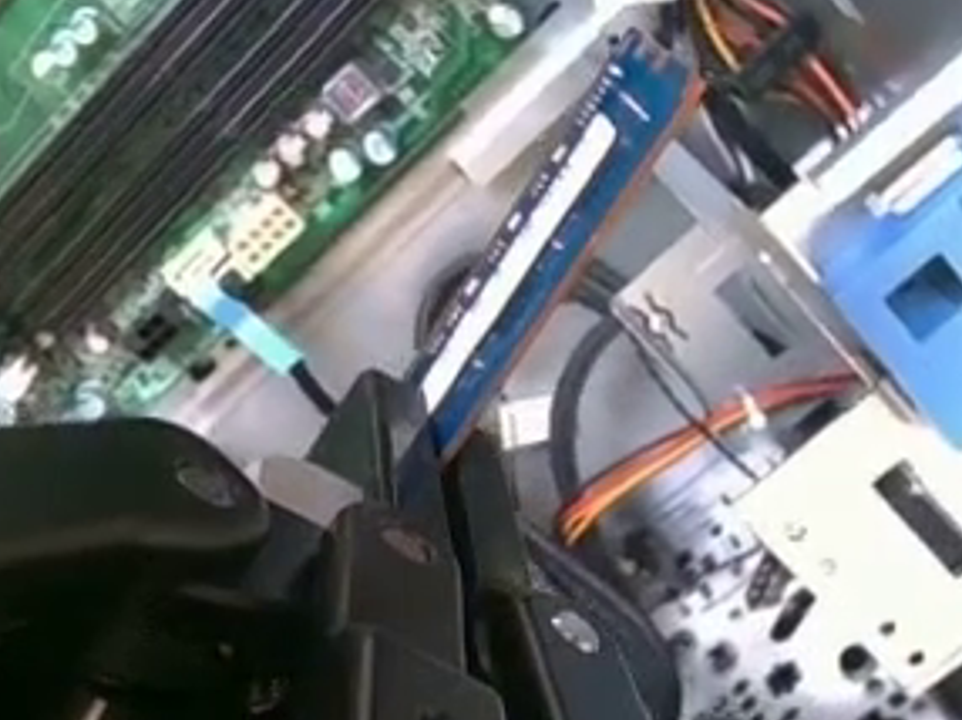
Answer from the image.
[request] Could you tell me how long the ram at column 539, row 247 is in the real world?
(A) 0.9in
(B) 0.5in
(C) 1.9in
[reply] C
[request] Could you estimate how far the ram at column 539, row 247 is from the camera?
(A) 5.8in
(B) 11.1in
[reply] A
